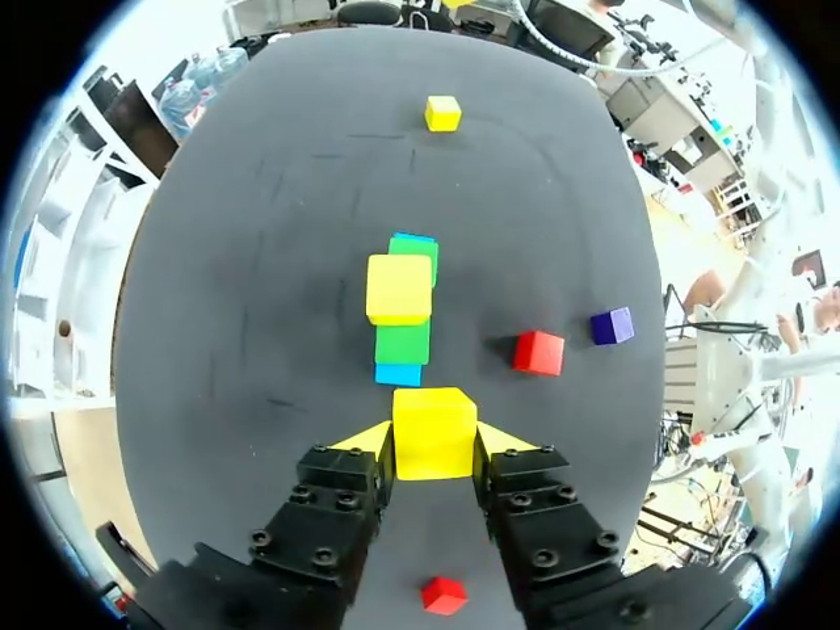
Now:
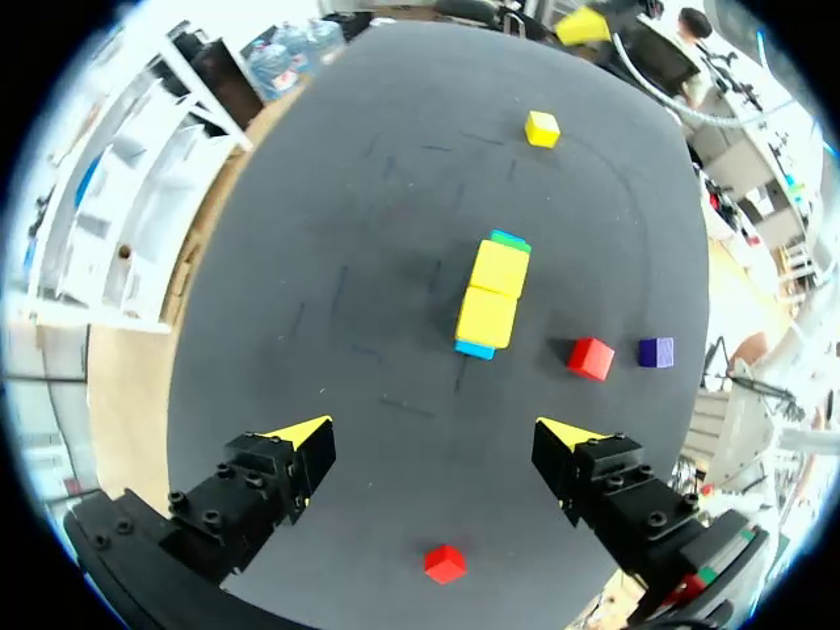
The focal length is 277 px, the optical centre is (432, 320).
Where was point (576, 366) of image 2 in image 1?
[524, 366]
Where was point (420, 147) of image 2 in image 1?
[311, 159]
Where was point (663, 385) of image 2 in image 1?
[626, 358]
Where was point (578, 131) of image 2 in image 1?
[483, 109]
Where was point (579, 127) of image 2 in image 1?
[484, 104]
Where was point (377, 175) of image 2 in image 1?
[268, 198]
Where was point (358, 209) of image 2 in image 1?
[252, 240]
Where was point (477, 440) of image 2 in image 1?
hidden
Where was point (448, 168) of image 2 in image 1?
[341, 175]
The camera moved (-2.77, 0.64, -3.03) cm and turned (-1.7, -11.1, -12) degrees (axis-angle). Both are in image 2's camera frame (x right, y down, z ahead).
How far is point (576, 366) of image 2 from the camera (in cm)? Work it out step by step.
Match in image 1: (524, 366)
Lens distortion: too large to triangulate
Depth ≈ 22.1 cm
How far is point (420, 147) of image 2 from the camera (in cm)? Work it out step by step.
Match in image 1: (311, 159)
Lens distortion: too large to triangulate
Depth ≈ 27.0 cm
